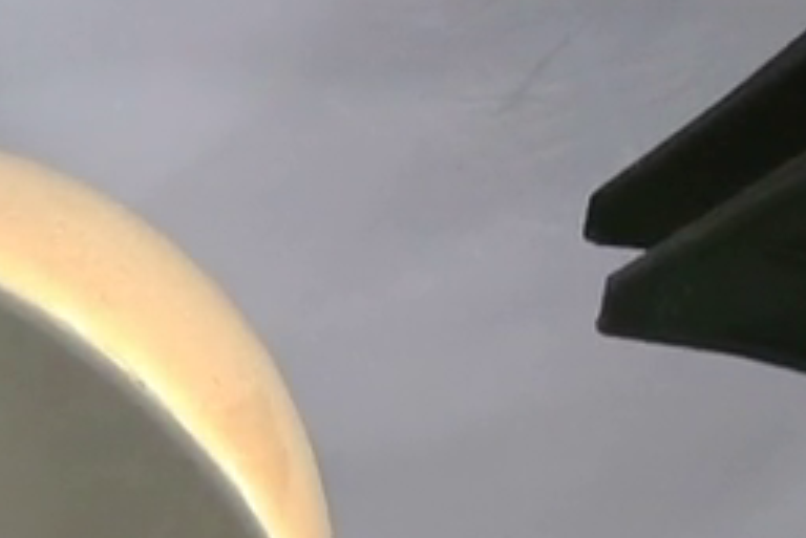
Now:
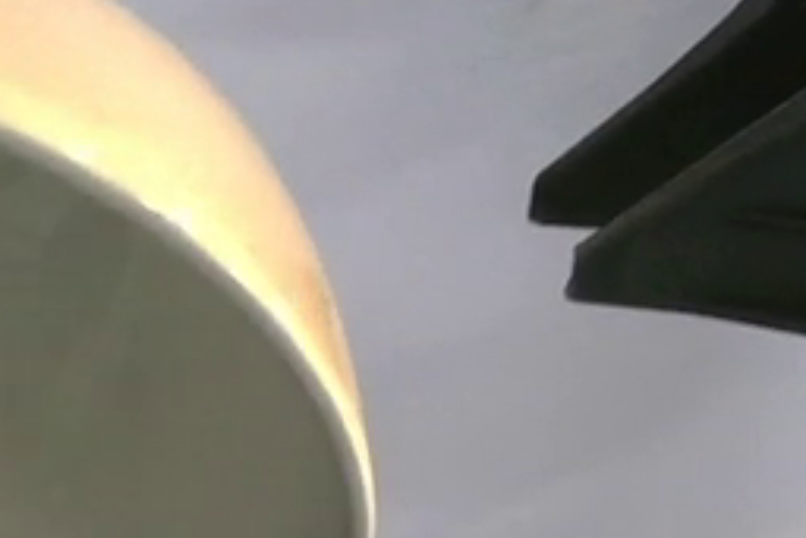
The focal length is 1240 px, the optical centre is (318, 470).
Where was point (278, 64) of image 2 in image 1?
[267, 179]
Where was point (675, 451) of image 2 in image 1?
[740, 514]
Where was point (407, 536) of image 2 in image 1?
out of view
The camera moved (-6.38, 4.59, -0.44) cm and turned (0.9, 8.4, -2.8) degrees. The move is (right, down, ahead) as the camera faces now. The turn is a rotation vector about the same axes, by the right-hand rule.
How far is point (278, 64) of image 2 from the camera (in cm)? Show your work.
Match in image 1: (267, 179)
Lens distortion: small
Corrected for the turn = (267, 179) rotated by (-0.9, -8.4, 2.8) degrees = (97, 188)
Disparity in x = 97 − 278 = -181 px
Pixels from centre = 97 − 318 = -221 px
Depth = (focal length × move right − pixels from centre × move ahead) / disparity = (1240 × (-6.38) − (-221) × (-0.44)) / (-181) = (-7911.2 − 97.24) / (-181) = -8008.44 / (-181) = 44.2 cm
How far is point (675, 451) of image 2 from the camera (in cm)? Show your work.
Match in image 1: (740, 514)
Lens distortion: small
Corrected for the turn = (740, 514) rotated by (-0.9, -8.4, 2.8) degrees = (543, 547)
Disparity in x = 543 − 675 = -132 px
Pixels from centre = 543 − 318 = 225 px
Depth = (focal length × move right − pixels from centre × move ahead) / disparity = (1240 × (-6.38) − 225 × (-0.44)) / (-132) = (-7911.2 − (-99)) / (-132) = -7812.2 / (-132) = 59.2 cm
